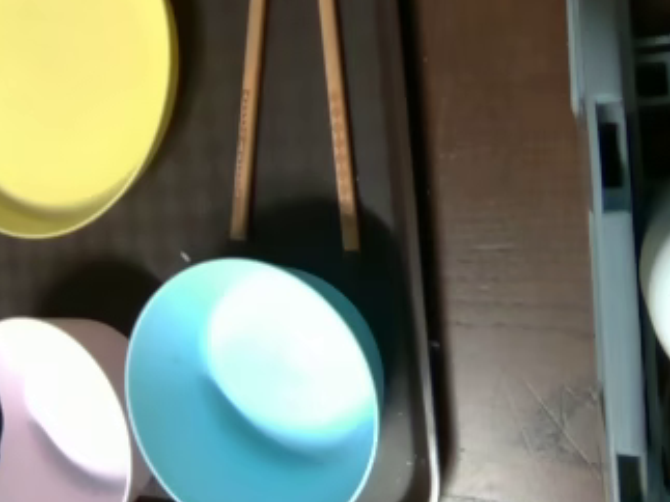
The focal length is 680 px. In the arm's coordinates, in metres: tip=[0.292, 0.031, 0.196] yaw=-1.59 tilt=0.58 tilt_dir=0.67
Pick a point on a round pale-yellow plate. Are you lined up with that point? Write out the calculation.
Round pale-yellow plate: pixel (44, 34)
Going straight down, the gripper lands at: (506, 255)
Offset right in the picture ~ -0.249 m
Offset up in the picture ~ 0.111 m
Picture right, in the arm's axes = (cos(yaw), sin(yaw)) = (cos(-1.59), sin(-1.59)) = (-0.019, -1.000)
Picture up, in the arm's axes = (-sin(yaw), cos(yaw)) = (1.000, -0.019)
Move = offset right * picture right + offset up * picture up = -0.249 * (-0.019, -1.000) + 0.111 * (1.000, -0.019) = (0.116, 0.247) m
New position = tip + move = (0.292, 0.031) + (0.116, 0.247) = (0.408, 0.278) m
Length of the move = sqrt(0.116**2 + 0.247**2) = 0.273 m
Lined up (within 0.02 m)? 0.273 >= 0.02, so no
